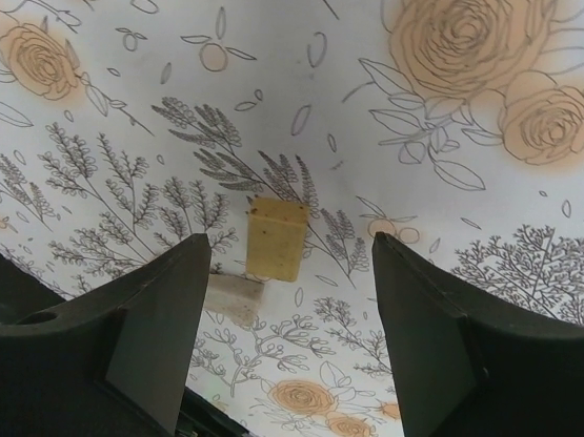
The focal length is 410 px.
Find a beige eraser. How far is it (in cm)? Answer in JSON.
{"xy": [278, 222], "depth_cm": 15.3}
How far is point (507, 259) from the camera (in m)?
0.162
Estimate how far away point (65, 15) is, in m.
0.133
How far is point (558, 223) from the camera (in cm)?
14.8
